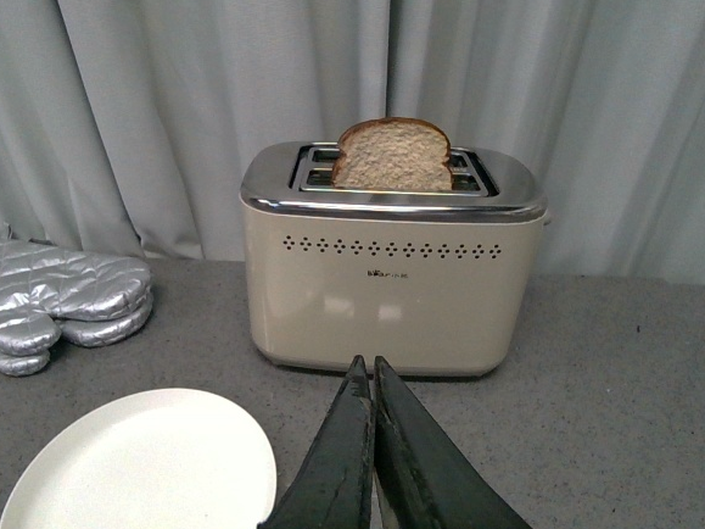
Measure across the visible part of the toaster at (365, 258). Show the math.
Physical size ≈ 23.9 cm
Opposite edges: (245, 254), (532, 265)
Size in pixels = sqrt((532 - 245)^2 + (265 - 254)^2) = 287 px
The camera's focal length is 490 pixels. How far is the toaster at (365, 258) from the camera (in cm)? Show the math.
Depth = focal length * physical size / size in pixels = 490 * 23.9 / 287 = 40.8 cm
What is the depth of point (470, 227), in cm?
36.7
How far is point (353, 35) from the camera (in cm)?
51.0
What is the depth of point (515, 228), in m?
0.368
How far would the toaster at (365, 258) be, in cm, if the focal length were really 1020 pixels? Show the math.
Depth = focal length * physical size / size in pixels = 1020 * 23.9 / 287 = 84.9 cm
